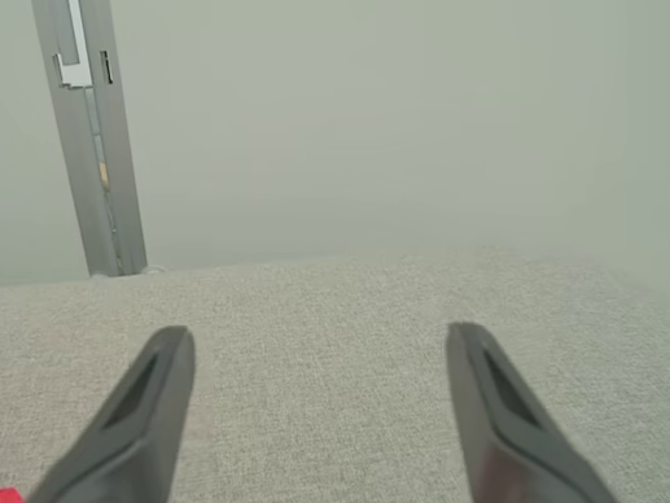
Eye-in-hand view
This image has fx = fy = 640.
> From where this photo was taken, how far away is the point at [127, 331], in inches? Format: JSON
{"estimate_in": 15.9}
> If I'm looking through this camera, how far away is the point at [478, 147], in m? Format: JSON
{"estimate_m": 0.849}
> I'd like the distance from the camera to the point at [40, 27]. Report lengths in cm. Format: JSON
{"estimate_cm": 67.4}
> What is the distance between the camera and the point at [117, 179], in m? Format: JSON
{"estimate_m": 0.761}
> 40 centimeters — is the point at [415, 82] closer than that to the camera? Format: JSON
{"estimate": false}
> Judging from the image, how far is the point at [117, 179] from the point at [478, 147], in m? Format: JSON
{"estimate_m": 0.459}
